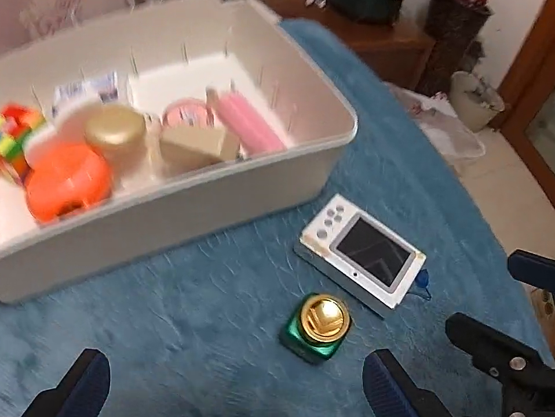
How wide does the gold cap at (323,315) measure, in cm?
3.2 cm

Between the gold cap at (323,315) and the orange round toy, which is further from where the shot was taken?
the orange round toy

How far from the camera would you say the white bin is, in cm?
35.1 cm

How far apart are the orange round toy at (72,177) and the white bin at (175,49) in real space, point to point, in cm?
20.9 cm

